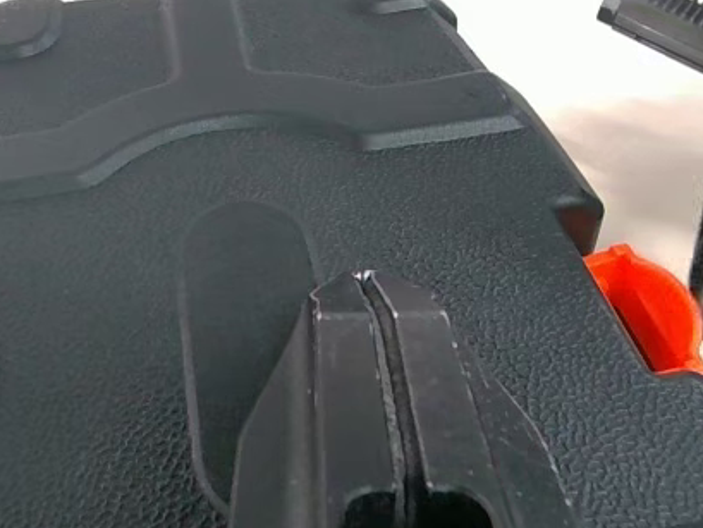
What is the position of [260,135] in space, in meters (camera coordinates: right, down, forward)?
(-0.017, -0.024, 0.126)

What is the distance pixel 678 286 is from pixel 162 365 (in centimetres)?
8.3

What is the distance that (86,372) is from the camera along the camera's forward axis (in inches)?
3.63

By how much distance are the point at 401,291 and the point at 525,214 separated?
37 mm

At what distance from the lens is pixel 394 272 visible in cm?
10.6

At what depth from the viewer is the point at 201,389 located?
0.092m

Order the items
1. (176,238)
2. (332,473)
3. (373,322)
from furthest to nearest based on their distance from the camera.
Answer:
(176,238), (373,322), (332,473)

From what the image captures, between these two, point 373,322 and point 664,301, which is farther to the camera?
point 664,301

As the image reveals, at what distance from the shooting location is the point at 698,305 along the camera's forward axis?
0.126 metres

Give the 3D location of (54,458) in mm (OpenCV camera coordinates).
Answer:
(-38, 25, 85)

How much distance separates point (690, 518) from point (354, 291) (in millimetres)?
49

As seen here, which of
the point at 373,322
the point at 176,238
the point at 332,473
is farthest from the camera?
the point at 176,238

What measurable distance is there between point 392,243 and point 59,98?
7.8cm

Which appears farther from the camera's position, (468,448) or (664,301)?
(664,301)

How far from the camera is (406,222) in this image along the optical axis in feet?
0.371

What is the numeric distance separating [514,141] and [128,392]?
81 mm

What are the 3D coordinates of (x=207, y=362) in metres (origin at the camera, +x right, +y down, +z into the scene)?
(-0.020, 0.014, 0.094)

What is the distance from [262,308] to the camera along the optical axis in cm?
10.0

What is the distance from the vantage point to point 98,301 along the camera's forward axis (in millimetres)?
99

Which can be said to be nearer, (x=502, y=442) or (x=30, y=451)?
(x=502, y=442)

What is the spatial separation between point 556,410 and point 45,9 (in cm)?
14.6

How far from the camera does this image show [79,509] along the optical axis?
8.1 cm

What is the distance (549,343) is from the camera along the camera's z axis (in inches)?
3.96
